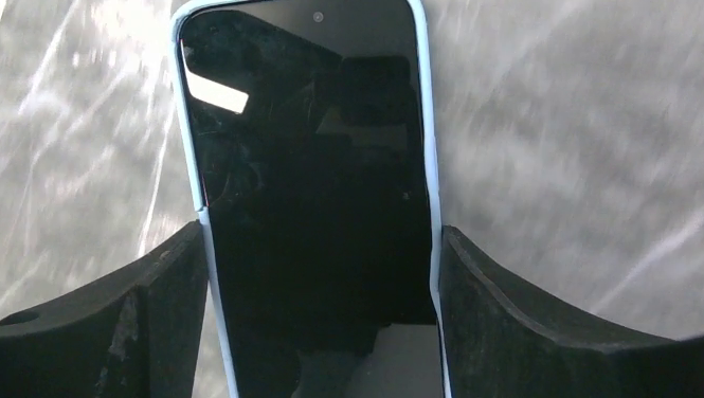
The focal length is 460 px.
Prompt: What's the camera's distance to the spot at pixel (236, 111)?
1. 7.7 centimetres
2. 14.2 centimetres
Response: 2.

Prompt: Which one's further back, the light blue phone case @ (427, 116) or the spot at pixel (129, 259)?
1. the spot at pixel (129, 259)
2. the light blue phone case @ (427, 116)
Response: 1.

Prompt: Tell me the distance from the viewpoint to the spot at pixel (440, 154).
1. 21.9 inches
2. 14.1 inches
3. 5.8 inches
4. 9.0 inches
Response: 3.

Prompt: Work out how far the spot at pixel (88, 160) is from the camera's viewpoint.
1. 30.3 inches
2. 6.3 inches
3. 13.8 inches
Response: 2.

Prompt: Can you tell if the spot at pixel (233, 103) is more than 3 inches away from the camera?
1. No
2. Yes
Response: 2.

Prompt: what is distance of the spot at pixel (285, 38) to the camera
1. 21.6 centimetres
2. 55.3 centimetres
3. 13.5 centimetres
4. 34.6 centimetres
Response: 3.

